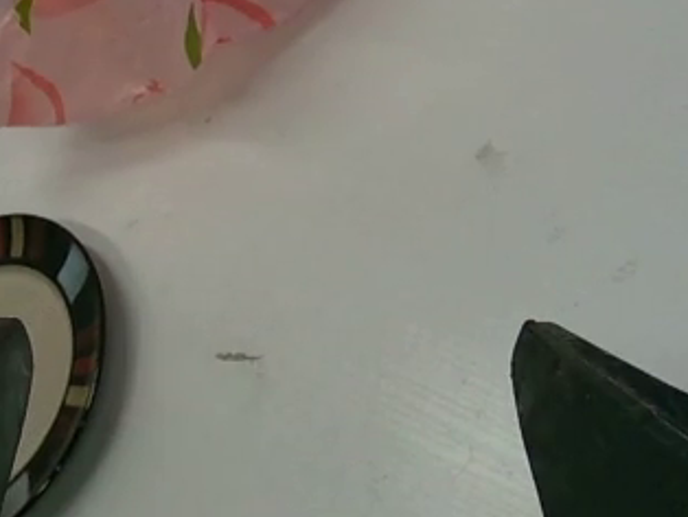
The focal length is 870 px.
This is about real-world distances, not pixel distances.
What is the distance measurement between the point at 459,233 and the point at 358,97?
11.2 centimetres

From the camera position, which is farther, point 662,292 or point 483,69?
point 483,69

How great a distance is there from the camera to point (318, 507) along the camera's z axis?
15.64 inches

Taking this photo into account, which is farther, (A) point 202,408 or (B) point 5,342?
(A) point 202,408

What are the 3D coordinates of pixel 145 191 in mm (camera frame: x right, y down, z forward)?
(-124, -42, 529)

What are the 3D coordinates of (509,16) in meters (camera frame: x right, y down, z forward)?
(0.090, -0.133, 0.476)

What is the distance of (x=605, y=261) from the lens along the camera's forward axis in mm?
393

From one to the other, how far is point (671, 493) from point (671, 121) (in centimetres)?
35.0

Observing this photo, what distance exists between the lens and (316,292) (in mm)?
446

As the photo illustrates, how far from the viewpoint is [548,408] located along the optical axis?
0.133 m

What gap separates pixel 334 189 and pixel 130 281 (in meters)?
0.134

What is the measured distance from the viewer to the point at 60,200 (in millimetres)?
562

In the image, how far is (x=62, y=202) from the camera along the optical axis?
0.561 m

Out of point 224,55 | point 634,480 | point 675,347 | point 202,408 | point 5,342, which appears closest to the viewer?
point 634,480

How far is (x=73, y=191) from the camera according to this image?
0.561 meters

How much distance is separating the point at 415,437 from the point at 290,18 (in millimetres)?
285

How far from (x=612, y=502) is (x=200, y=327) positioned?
375mm

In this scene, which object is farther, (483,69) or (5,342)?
(483,69)

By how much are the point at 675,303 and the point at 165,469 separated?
25.4 centimetres

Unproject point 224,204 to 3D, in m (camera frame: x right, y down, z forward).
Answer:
(-0.070, -0.031, 0.498)

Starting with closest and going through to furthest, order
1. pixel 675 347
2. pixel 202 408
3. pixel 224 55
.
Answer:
pixel 675 347 < pixel 202 408 < pixel 224 55

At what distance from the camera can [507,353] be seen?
393 millimetres

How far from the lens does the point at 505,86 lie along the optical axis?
45.9 centimetres
